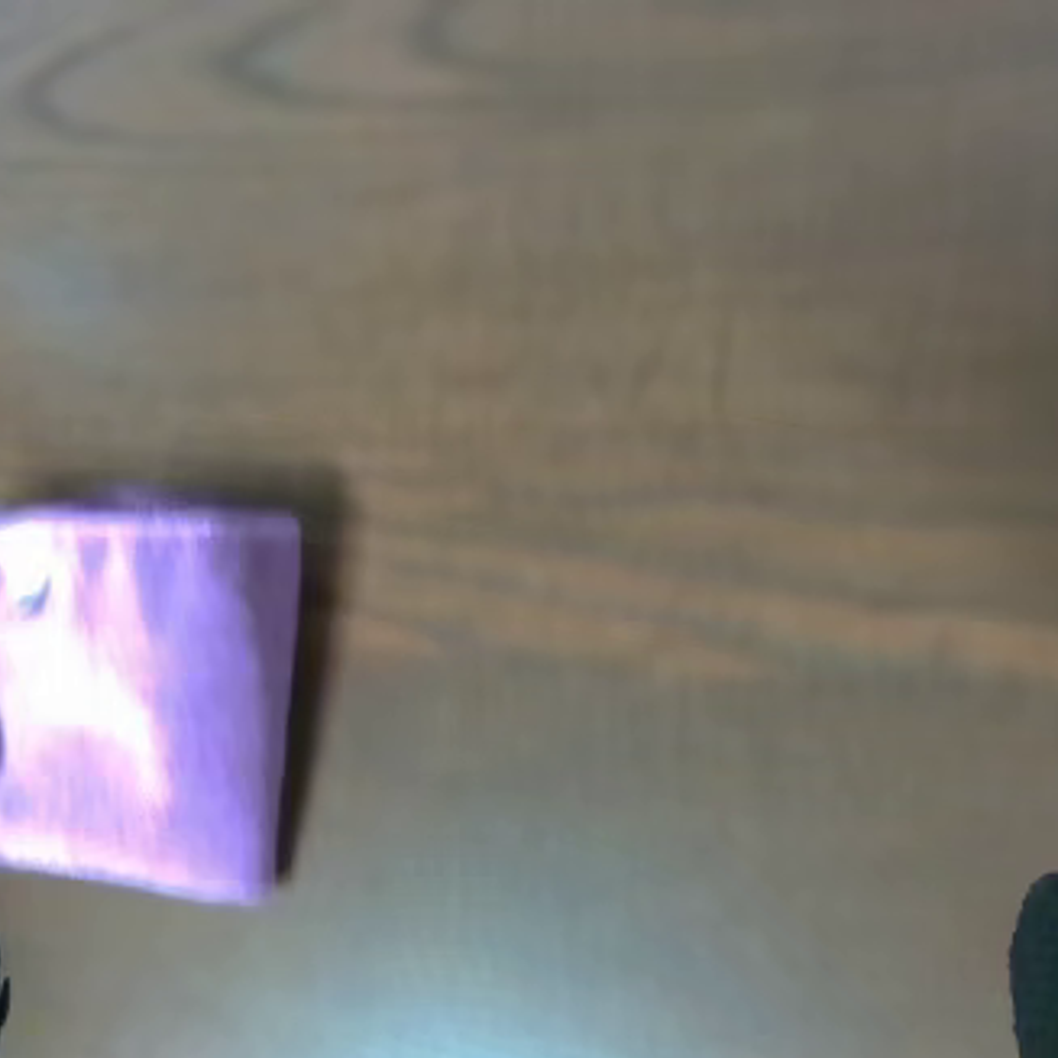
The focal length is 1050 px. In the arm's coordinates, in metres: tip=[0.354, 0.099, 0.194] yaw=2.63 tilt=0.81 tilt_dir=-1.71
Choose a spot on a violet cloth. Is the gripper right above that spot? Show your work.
Violet cloth: at (98, 616)
Where the gripper would land: (768, 934)
Offset right in the image ≈ -0.184 m
Offset up in the image ≈ 0.089 m
Image right, in the arm's axes = (cos(yaw), sin(yaw)) = (cos(2.63), sin(2.63)) = (-0.872, 0.490)
Image up, in the arm's axes = (-sin(yaw), cos(yaw)) = (-0.490, -0.872)
Move = offset right × image right + offset up × image up = -0.184 × (-0.872, 0.490) + 0.089 × (-0.490, -0.872) = (0.117, -0.168) m
Goal = tip + move = (0.354, 0.099) + (0.117, -0.168) = (0.471, -0.069) m
Distance to move = √(0.117² + (-0.168)²) = 0.205 m
Lined up (within 0.02 m)? 0.205 ≥ 0.02, so no
